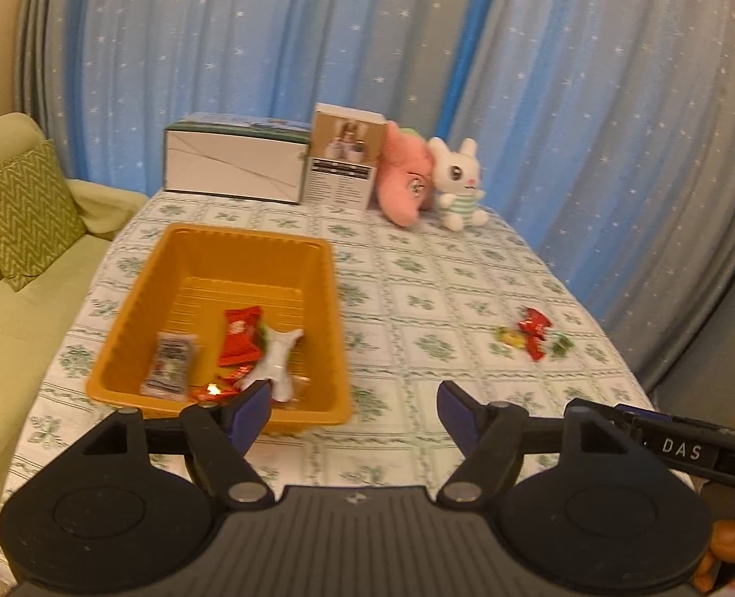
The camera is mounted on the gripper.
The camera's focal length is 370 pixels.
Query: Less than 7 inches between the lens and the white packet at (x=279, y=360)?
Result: nope
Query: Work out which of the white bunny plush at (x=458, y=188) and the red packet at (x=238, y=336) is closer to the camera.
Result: When the white bunny plush at (x=458, y=188) and the red packet at (x=238, y=336) are compared by distance to the camera, the closer is the red packet.
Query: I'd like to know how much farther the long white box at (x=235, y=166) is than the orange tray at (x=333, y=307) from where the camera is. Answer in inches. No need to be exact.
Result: Relative to the orange tray at (x=333, y=307), the long white box at (x=235, y=166) is further back by 9 inches.
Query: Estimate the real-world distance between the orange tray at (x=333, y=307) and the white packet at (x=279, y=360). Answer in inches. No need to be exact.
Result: distance from the orange tray at (x=333, y=307) to the white packet at (x=279, y=360) is roughly 3 inches
